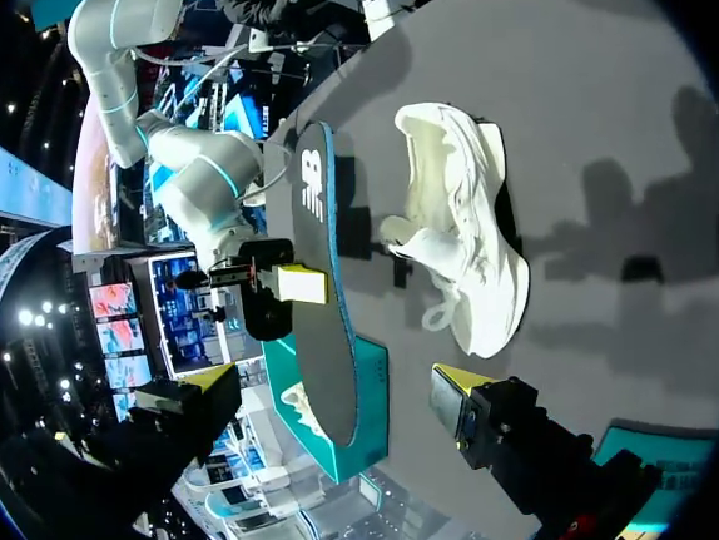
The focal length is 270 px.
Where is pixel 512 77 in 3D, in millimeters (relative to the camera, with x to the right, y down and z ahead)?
(191, -235, 218)

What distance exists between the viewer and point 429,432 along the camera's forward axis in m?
0.406

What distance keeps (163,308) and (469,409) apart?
20.265 feet

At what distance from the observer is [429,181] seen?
0.286 meters

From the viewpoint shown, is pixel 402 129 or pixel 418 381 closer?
pixel 402 129

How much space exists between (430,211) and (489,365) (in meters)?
0.218

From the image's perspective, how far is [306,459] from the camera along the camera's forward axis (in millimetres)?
3566

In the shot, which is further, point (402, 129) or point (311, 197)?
point (402, 129)

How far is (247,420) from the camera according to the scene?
3.950m

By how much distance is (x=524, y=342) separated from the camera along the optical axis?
27.0 centimetres

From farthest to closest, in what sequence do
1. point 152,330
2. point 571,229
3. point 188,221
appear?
point 152,330 > point 188,221 > point 571,229

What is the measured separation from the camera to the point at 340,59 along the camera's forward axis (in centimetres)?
152.8

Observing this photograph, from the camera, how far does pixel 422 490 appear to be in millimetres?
421

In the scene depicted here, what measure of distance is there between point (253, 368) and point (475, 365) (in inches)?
212.90

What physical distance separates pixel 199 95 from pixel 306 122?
7.019 ft

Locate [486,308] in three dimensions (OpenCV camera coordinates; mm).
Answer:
(131, 39, 248)

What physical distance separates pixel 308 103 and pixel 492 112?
1.688ft

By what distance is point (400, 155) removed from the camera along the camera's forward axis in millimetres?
395

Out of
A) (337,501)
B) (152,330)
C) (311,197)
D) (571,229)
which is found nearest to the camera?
(311,197)

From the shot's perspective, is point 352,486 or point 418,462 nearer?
point 418,462

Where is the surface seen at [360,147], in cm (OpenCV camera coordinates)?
(0.3, -23.4, 46.9)

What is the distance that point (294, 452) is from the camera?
370.8cm

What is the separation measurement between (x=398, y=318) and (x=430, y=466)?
31.5 centimetres
